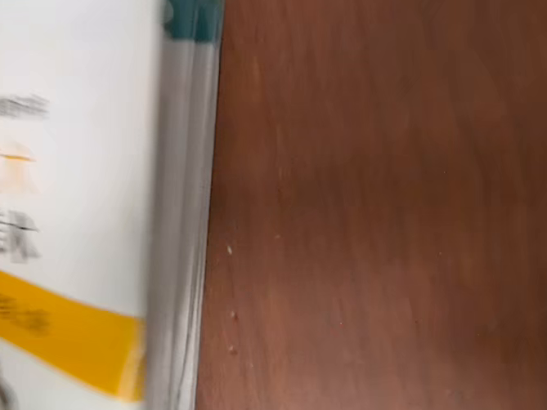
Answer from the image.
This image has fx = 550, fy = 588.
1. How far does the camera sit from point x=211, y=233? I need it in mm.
around 152 millimeters
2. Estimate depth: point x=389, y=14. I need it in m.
around 0.135 meters
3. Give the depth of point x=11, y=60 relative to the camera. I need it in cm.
around 14.7 centimeters
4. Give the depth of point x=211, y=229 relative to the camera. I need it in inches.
around 6.0 inches
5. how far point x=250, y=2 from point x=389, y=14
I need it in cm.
around 3.3 centimeters
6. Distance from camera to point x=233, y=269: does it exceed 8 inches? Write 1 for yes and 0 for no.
0
